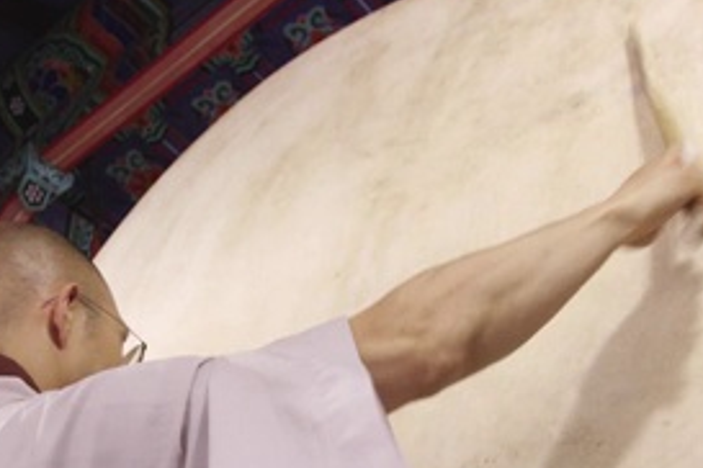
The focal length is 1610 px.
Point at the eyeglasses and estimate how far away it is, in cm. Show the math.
Location: (132, 340)
Edges: (52, 297), (142, 353)
Size in the image = √((142 − 52)² + (353 − 297)²) = 106 px
Actual size ≈ 13.3 cm
Distance = focal length × actual size ÷ size in the image = 1610 × 13.3 ÷ 106 = 202.0 cm
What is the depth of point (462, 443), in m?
1.613
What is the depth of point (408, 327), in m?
1.422
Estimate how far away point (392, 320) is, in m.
1.430
